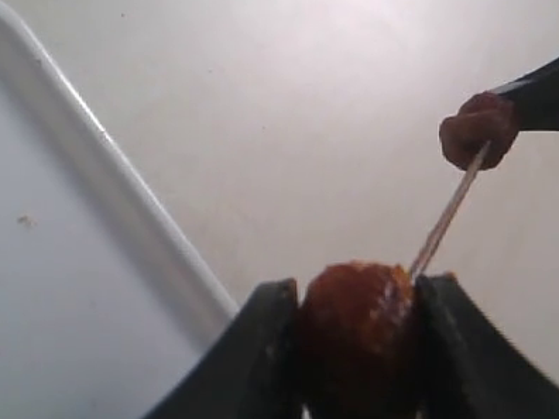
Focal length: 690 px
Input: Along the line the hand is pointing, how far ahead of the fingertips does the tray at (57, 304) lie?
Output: Approx. 11.3 cm.
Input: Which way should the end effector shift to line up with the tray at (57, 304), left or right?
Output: The answer is left.
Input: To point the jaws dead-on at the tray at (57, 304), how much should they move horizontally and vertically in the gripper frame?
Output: It's 10.4 cm left and 6.9 cm down.
